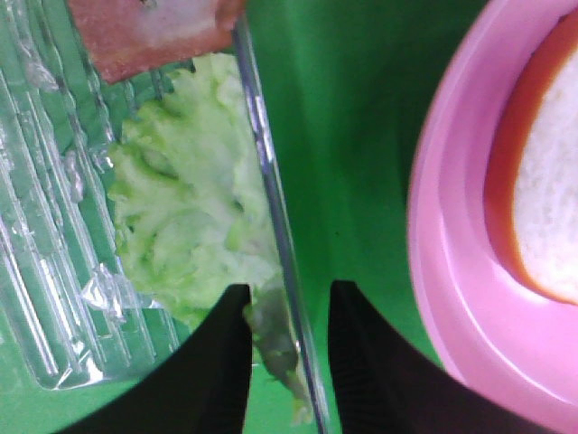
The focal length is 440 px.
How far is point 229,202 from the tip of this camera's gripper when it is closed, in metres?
0.05

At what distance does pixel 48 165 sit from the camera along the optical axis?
163 mm

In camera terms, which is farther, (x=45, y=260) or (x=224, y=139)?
(x=45, y=260)

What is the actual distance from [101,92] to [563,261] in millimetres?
161

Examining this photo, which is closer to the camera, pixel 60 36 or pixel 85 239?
pixel 60 36

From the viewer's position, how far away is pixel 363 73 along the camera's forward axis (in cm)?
14.9

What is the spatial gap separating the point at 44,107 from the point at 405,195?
0.13 meters

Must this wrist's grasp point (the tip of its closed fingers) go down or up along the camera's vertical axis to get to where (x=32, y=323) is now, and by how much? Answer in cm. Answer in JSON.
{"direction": "down", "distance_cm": 1.9}

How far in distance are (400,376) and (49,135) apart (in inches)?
5.68

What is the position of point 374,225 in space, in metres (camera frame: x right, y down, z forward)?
(0.032, 0.010, 0.164)

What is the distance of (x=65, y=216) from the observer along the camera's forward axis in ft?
0.55

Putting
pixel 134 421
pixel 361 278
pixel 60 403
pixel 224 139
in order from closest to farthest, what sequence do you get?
pixel 134 421
pixel 224 139
pixel 361 278
pixel 60 403

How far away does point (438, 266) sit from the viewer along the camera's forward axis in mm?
145

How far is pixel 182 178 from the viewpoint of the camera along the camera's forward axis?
0.516 ft

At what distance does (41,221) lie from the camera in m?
0.17

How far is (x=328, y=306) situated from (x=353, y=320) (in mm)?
82

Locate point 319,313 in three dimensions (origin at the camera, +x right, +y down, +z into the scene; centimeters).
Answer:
(1.3, 4.5, 17.5)

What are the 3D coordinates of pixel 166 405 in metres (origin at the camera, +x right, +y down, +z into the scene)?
(-0.018, 0.031, 0.066)

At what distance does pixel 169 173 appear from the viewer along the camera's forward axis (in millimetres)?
158

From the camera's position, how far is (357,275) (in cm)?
17.0

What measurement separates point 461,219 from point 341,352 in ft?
0.23

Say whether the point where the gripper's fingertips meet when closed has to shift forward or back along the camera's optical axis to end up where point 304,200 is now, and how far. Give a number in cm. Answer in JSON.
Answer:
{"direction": "forward", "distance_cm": 4.1}

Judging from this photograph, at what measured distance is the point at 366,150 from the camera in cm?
15.6

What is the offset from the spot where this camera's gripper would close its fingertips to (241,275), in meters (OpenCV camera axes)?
(-0.017, -0.003, 0.044)

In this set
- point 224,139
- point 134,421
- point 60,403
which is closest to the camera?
point 134,421

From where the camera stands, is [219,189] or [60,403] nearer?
[219,189]

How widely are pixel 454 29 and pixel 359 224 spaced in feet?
0.24
